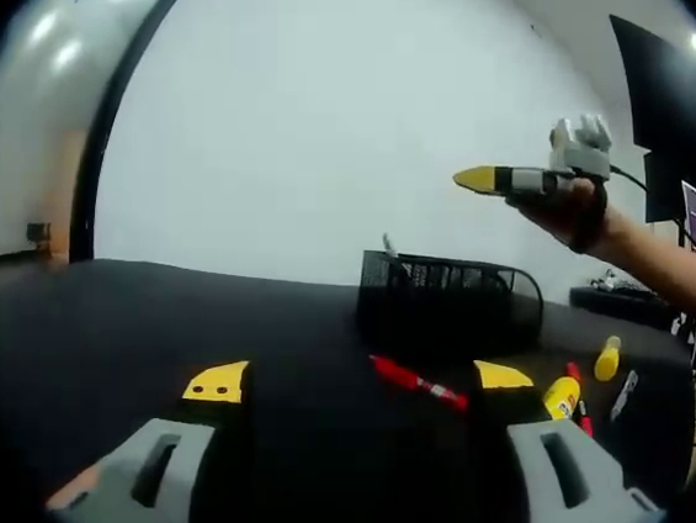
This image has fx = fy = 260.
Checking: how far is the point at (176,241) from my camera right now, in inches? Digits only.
19.8
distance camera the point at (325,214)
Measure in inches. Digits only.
23.7
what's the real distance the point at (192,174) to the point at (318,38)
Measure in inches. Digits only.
19.3
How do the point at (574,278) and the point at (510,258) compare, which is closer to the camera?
point at (510,258)
